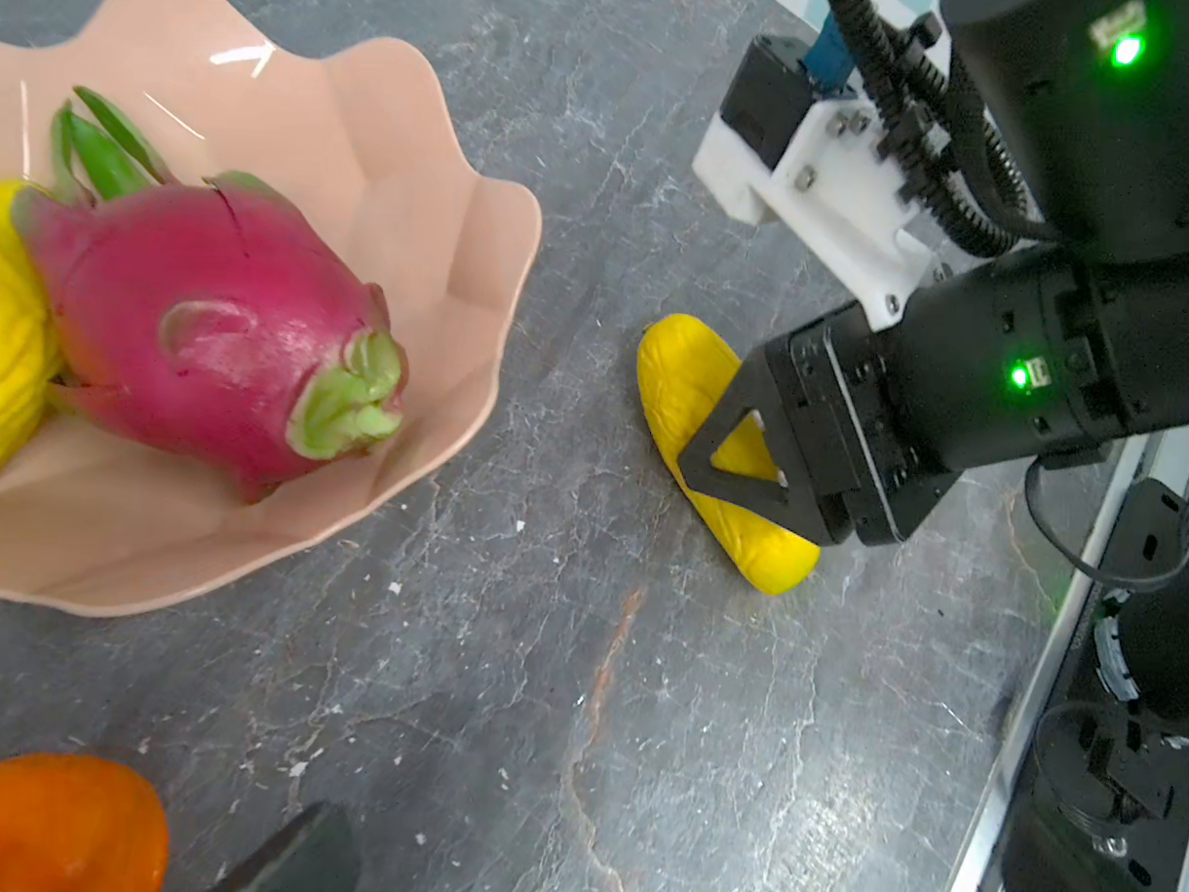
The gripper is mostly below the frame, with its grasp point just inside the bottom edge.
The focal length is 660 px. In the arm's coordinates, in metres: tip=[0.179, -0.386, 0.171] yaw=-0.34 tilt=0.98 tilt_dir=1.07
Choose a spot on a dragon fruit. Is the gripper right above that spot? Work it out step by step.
Dragon fruit: at (231, 352)
Going straight down, the gripper lands at: (562, 855)
Offset right in the image ≈ -0.111 m
Offset up in the image ≈ 0.119 m
Image right, in the arm's axes = (cos(yaw), sin(yaw)) = (cos(-0.34), sin(-0.34)) = (0.943, -0.333)
Image up, in the arm's axes = (-sin(yaw), cos(yaw)) = (0.333, 0.943)
Move = offset right · image right + offset up · image up = -0.111 · (0.943, -0.333) + 0.119 · (0.333, 0.943) = (-0.065, 0.149) m
Target = tip + move = (0.179, -0.386) + (-0.065, 0.149) = (0.114, -0.237) m
Length of the move = √((-0.065)² + 0.149²) = 0.163 m
Lined up (within 0.02 m)? 0.163 ≥ 0.02, so no
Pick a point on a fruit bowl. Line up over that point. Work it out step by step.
Fruit bowl: at (101, 526)
Going straight down, the gripper lands at: (562, 855)
Offset right in the image ≈ -0.158 m
Offset up in the image ≈ 0.089 m
Image right, in the arm's axes = (cos(yaw), sin(yaw)) = (cos(-0.34), sin(-0.34)) = (0.943, -0.333)
Image up, in the arm's axes = (-sin(yaw), cos(yaw)) = (0.333, 0.943)
Move = offset right · image right + offset up · image up = -0.158 · (0.943, -0.333) + 0.089 · (0.333, 0.943) = (-0.119, 0.137) m
Target = tip + move = (0.179, -0.386) + (-0.119, 0.137) = (0.060, -0.249) m
Length of the move = √((-0.119)² + 0.137²) = 0.181 m
Lined up before moving (within 0.02 m)? 0.181 ≥ 0.02, so no
